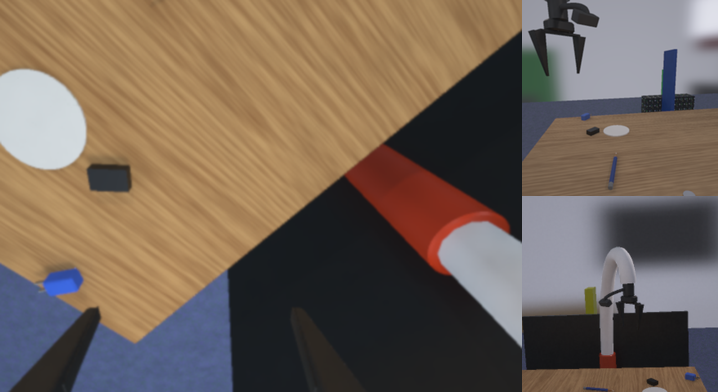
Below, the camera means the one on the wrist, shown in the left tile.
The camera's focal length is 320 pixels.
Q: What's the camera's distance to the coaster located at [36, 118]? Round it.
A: 0.31 m
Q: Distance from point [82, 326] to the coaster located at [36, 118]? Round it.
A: 0.27 m
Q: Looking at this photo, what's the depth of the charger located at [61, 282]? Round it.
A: 0.36 m
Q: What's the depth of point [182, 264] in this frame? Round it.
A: 0.41 m
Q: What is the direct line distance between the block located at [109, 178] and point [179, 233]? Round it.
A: 0.11 m
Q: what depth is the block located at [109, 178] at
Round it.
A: 0.33 m
